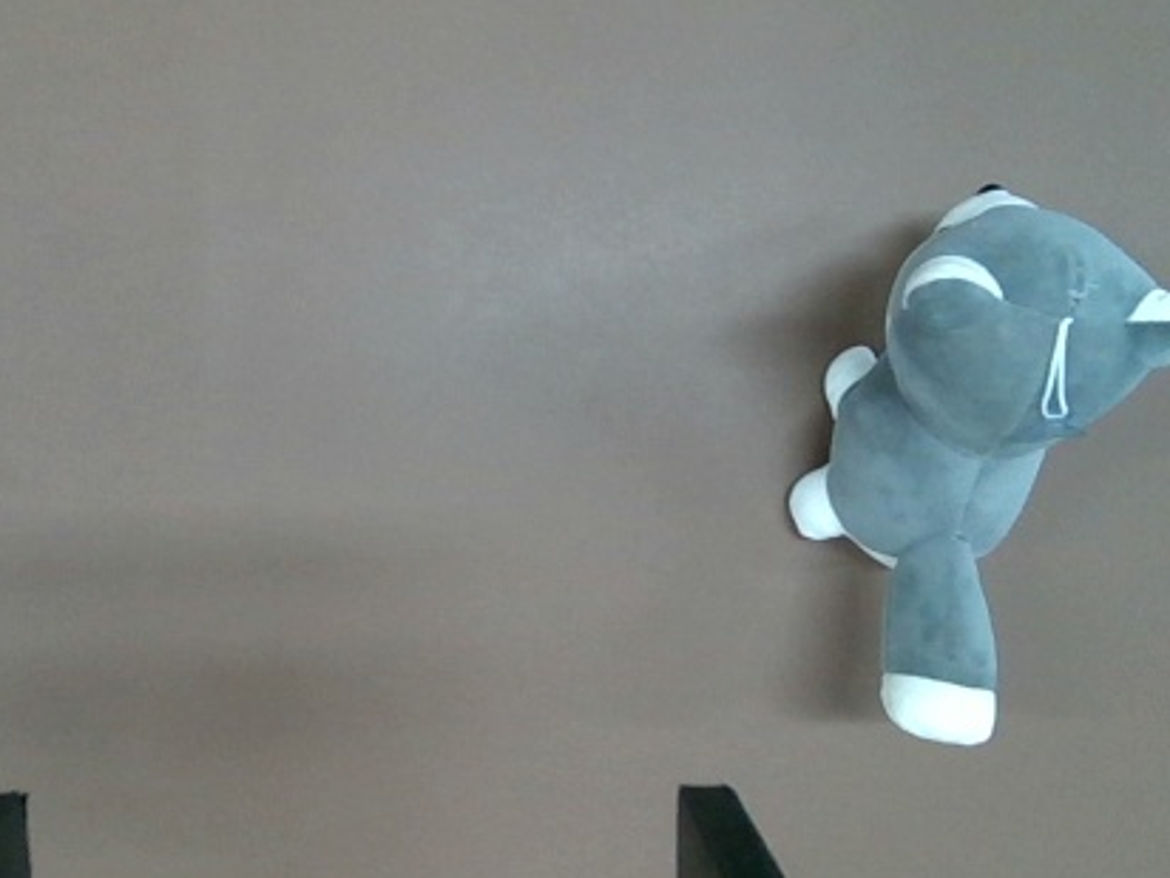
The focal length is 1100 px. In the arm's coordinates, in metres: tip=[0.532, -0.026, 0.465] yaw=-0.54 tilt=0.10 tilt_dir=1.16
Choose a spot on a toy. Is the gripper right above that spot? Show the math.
Toy: at (1029, 325)
Going straight down, the gripper lands at: (412, 497)
Gap right in the image: about 0.278 m
Gap up in the image: about 0.087 m
Image right, in the arm's axes = (cos(yaw), sin(yaw)) = (cos(-0.54), sin(-0.54)) = (0.858, -0.514)
Image up, in the arm's axes = (-sin(yaw), cos(yaw)) = (0.514, 0.858)
Move = gap right * image right + gap up * image up = 0.278 * (0.858, -0.514) + 0.087 * (0.514, 0.858) = (0.283, -0.068) m
New position = tip + move = (0.532, -0.026) + (0.283, -0.068) = (0.815, -0.094) m
Distance to move = sqrt(0.283^2 + (-0.068)^2) = 0.291 m
Lined up (within 0.02 m)? 0.291 >= 0.02, so no
